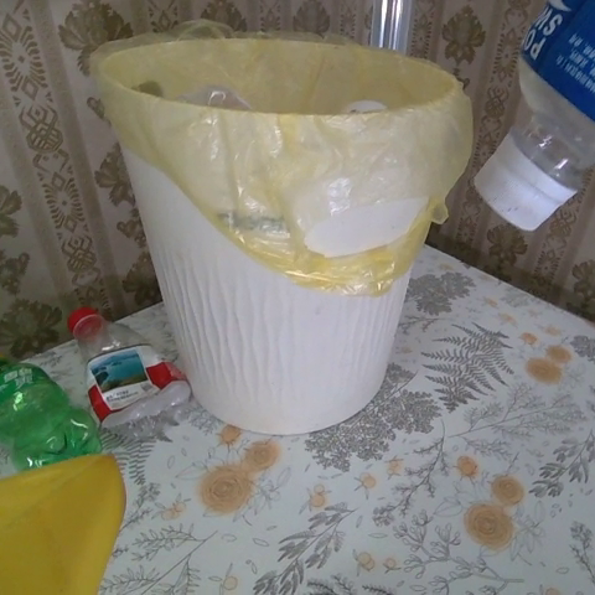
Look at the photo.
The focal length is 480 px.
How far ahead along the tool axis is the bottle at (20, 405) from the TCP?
9.4 in forward.
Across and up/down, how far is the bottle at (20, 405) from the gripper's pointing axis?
Move 10.7 in to the left and 6.8 in down.
